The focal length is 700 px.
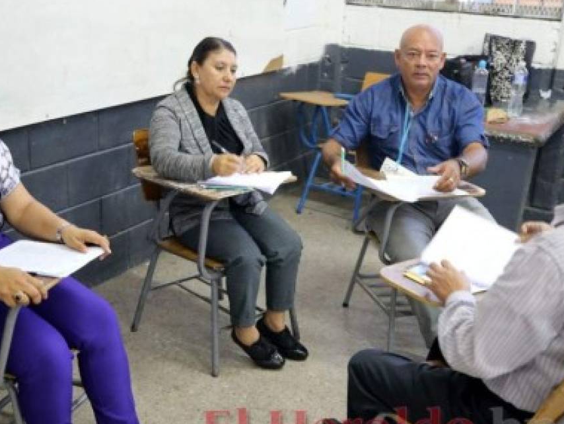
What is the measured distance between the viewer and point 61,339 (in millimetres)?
1749

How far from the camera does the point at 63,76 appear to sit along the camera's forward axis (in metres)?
2.61

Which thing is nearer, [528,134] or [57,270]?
[57,270]

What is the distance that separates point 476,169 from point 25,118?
1687 mm

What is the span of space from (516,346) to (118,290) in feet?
6.87

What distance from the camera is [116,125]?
2.98 meters

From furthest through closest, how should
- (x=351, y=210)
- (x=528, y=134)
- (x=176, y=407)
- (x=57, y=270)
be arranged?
(x=351, y=210) → (x=528, y=134) → (x=176, y=407) → (x=57, y=270)

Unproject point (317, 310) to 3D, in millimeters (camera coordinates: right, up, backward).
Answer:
(154, -429, -3042)

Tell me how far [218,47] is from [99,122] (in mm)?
674

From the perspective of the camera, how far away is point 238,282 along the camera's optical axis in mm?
2434

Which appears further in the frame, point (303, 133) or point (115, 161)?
point (303, 133)

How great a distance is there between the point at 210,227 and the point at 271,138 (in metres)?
1.92

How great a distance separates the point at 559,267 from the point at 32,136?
195 centimetres

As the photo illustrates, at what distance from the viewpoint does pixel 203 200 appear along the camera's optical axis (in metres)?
2.44

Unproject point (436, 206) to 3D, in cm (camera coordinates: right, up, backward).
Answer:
(60, 2, -274)

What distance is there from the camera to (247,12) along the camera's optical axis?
3.73 m

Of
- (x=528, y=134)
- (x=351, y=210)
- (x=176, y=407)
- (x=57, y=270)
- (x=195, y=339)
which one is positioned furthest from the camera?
(x=351, y=210)

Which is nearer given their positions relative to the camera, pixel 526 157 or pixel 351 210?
pixel 526 157

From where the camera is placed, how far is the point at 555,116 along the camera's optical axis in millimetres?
3734

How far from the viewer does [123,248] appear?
321 cm

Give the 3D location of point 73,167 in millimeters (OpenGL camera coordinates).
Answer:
(-838, 181, -2797)

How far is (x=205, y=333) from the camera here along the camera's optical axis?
2.77m

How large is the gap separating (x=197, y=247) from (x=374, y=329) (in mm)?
901
